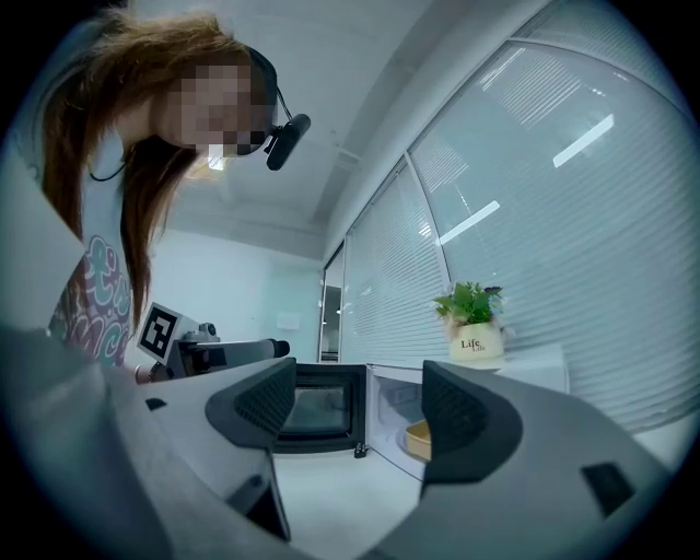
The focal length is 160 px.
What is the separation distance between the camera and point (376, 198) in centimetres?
137.5

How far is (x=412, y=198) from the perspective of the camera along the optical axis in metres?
0.897

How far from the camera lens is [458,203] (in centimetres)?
58.7

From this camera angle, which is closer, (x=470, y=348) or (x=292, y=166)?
(x=470, y=348)

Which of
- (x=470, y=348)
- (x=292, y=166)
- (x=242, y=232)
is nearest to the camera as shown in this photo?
(x=470, y=348)

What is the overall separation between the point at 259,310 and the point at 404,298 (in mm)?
1932

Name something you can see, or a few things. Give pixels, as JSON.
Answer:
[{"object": "container", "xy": [417, 440]}]

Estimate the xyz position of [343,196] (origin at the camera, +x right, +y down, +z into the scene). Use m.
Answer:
(-0.148, -1.240, 2.310)

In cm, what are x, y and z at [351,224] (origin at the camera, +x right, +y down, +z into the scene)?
(-2.5, -58.9, 172.7)

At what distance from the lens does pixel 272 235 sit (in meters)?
2.511

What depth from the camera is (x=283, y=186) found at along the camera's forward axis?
231.2 cm

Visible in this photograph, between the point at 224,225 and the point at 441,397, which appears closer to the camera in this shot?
the point at 441,397

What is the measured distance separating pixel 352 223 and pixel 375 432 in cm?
169.1

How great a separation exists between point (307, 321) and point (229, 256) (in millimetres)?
1506

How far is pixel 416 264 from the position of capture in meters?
0.786

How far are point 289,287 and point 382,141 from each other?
7.091ft

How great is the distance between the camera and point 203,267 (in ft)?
6.090

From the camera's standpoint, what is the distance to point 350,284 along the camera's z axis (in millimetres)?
1483
